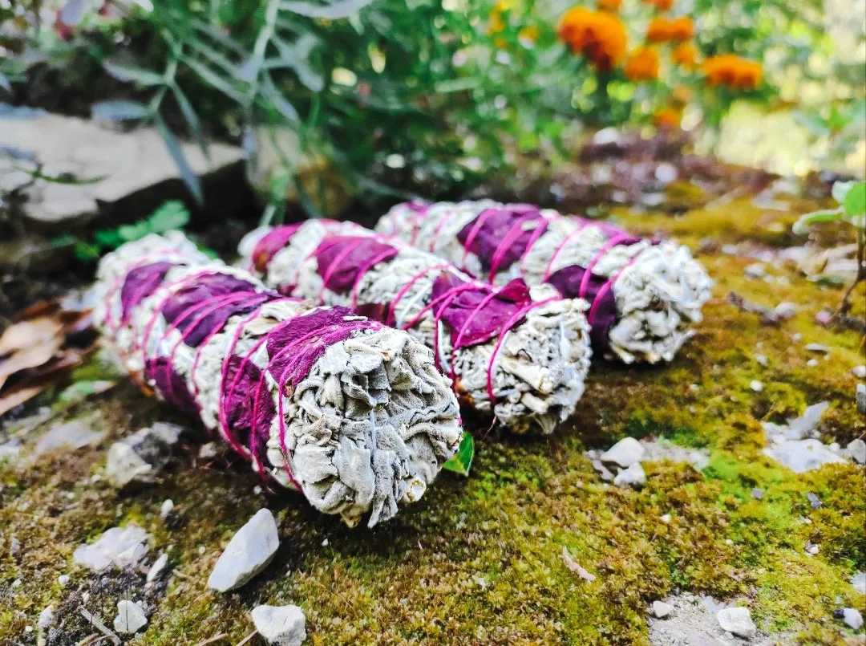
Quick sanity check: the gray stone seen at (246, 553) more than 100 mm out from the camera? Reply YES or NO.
YES
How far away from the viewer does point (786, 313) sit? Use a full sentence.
The range from the camera to point (786, 313) is 222 mm.
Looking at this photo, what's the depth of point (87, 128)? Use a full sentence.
The camera is separated from point (87, 128) by 272 mm.
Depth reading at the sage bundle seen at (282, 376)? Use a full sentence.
In camera coordinates, the sage bundle seen at (282, 376) has a depth of 153 mm.
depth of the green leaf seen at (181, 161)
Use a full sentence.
The distance between the camera and the green leaf seen at (181, 161) comes out to 250 mm.
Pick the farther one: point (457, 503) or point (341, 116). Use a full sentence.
In terms of distance to the camera, between point (457, 503) and point (341, 116) the larger belongs to point (341, 116).
